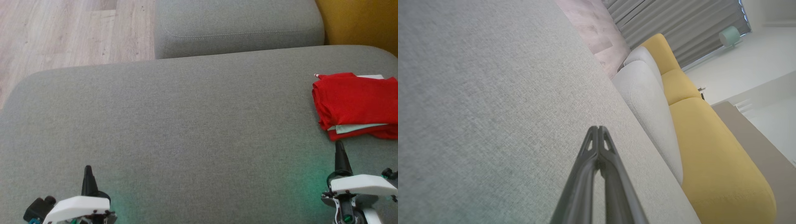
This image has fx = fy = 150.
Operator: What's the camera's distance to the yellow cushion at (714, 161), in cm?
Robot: roughly 80.3 cm
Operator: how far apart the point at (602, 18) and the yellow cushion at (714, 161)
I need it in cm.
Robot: roughly 243.2 cm
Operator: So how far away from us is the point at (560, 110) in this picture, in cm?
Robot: roughly 17.8 cm
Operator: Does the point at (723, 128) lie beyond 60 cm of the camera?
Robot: yes
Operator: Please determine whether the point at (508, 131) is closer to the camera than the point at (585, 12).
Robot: yes
